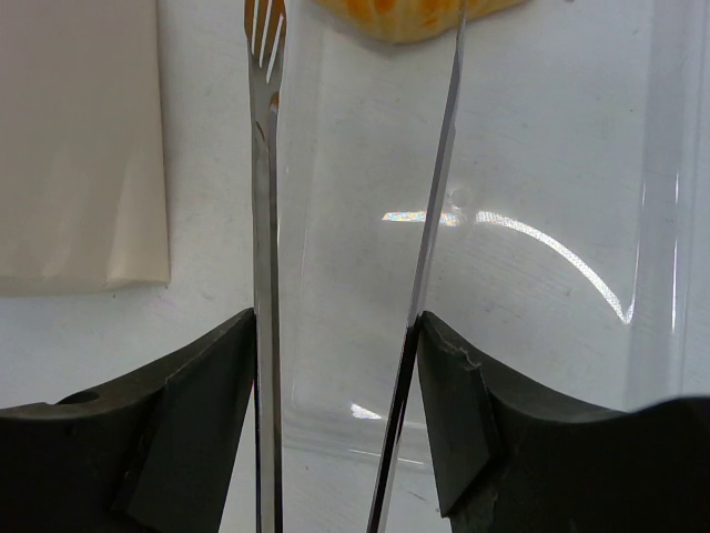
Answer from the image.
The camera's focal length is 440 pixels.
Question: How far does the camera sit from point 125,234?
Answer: 29.6 centimeters

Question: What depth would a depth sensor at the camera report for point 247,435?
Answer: 31.2 centimeters

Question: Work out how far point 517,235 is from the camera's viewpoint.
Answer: 26.7 centimeters

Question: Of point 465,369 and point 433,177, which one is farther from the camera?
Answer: point 433,177

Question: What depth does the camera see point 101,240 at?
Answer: 27.6 centimeters

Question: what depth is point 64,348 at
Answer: 35.6 centimeters

